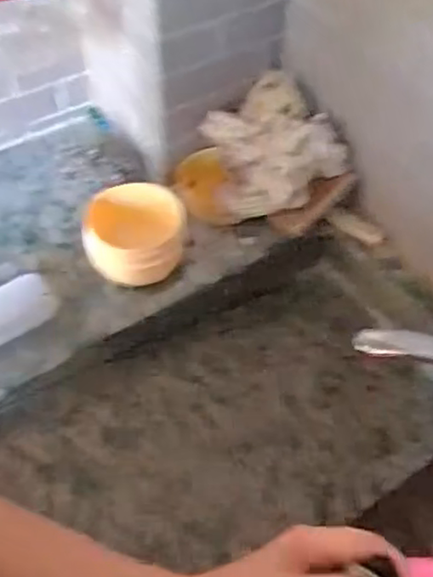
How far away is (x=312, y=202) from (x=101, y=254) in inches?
10.25

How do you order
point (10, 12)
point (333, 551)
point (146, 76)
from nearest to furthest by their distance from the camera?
point (333, 551) < point (10, 12) < point (146, 76)

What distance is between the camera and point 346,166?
793 mm

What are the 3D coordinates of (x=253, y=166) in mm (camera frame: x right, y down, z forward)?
(46, -148, 798)

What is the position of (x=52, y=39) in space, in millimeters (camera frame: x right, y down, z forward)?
(-173, -264, 704)

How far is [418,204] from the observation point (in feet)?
2.407

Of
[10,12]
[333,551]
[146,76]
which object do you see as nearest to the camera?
[333,551]

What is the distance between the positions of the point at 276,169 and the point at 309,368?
0.245m

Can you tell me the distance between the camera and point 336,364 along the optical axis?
2.689ft

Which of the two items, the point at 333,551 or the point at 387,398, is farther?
the point at 387,398

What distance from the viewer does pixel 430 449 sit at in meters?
0.763

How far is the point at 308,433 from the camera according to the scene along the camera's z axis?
0.756m

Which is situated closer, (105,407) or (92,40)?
(105,407)

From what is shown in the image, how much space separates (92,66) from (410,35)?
16.08 inches

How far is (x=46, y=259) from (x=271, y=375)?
0.294 metres

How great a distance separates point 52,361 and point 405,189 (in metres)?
0.427

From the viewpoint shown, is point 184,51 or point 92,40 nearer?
point 184,51

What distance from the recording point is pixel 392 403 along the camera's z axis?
79.3cm

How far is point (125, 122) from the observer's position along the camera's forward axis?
0.856m

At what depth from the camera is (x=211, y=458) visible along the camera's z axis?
0.724 meters

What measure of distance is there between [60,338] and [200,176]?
269 mm

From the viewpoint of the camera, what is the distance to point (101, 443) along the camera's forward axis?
0.713 m

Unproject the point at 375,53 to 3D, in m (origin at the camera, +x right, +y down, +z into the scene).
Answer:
(0.176, -0.259, 0.710)
